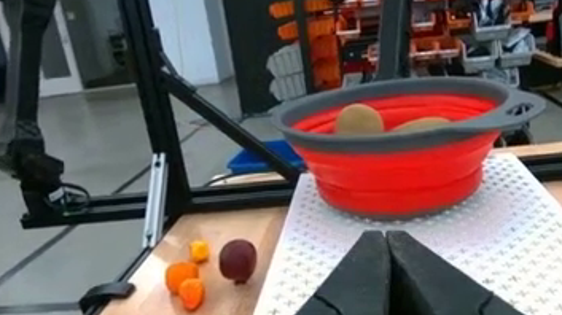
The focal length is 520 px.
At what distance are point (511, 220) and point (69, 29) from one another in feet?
21.189

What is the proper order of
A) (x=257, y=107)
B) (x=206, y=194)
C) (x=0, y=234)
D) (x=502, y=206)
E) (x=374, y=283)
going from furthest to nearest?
(x=257, y=107) → (x=0, y=234) → (x=206, y=194) → (x=502, y=206) → (x=374, y=283)

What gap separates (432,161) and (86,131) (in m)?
5.453

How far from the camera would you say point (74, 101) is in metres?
6.260

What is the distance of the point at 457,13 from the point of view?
2357mm

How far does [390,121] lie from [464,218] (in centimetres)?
15.6

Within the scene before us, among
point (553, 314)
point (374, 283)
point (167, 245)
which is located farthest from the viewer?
point (167, 245)

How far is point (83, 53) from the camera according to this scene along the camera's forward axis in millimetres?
6175

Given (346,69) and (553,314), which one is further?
(346,69)

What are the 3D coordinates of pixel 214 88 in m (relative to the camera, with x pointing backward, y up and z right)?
(-6.067, 0.798, -0.751)

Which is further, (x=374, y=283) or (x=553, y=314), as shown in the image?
(x=553, y=314)

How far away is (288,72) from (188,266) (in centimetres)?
257.4

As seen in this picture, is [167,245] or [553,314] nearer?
[553,314]

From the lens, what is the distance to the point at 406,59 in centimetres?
77.3

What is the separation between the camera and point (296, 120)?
47.0 centimetres

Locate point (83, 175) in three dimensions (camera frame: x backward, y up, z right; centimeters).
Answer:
(-425.9, -14.8, -155.3)

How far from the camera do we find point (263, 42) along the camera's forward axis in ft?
17.717

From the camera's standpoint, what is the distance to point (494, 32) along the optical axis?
227.5 cm

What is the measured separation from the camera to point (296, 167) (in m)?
0.853

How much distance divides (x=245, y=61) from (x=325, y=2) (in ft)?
8.874

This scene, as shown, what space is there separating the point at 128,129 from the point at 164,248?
4.715 meters

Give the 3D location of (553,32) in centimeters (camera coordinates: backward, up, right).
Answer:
(-224.9, 57.7, 125.3)

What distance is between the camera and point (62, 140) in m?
5.287
